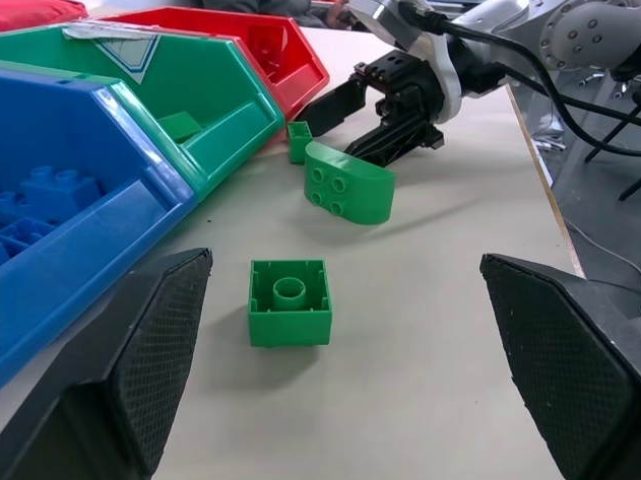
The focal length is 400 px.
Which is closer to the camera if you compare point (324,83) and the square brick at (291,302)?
the square brick at (291,302)
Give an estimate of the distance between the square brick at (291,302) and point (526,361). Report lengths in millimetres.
approx. 90 mm
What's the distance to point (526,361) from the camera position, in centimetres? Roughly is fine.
approx. 8 cm
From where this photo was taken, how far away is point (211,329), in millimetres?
approx. 170 mm
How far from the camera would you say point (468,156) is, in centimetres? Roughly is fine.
approx. 32 cm
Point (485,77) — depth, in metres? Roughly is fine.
approx. 0.28 m
